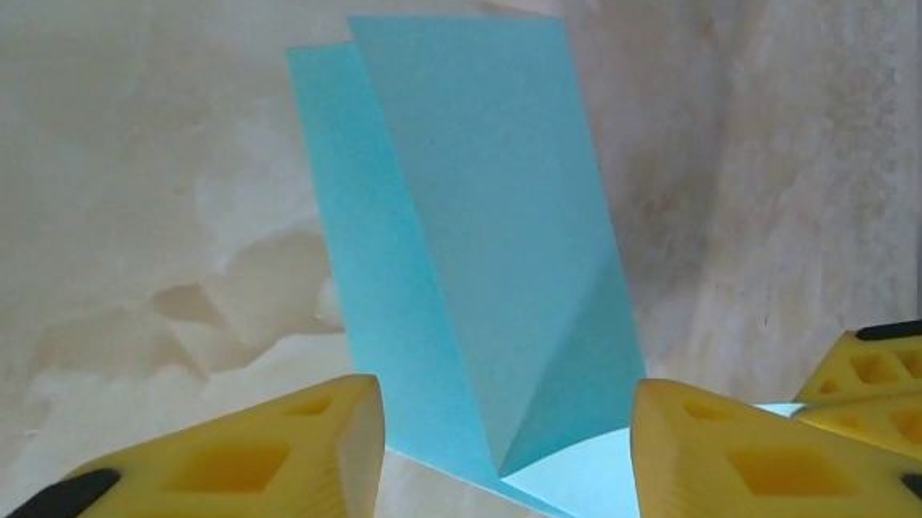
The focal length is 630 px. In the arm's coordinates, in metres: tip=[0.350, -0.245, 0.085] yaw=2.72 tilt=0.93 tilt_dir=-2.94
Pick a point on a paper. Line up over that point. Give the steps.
Paper: pixel (425, 284)
Going straight down, the gripper lands at: (283, 338)
Gap right in the image ≈ 0.021 m
Gap up in the image ≈ 0.012 m
Image right, in the arm's axes = (cos(yaw), sin(yaw)) = (cos(2.72), sin(2.72)) = (-0.912, 0.409)
Image up, in the arm's axes = (-sin(yaw), cos(yaw)) = (-0.409, -0.912)
Move = gap right · image right + gap up · image up = 0.021 · (-0.912, 0.409) + 0.012 · (-0.409, -0.912) = (-0.024, -0.002) m
Target = tip + move = (0.350, -0.245) + (-0.024, -0.002) = (0.326, -0.247) m
Length of the move = √((-0.024)² + (-0.002)²) = 0.024 m
Lined up before the move (within 0.02 m)? 0.024 ≥ 0.02, so no
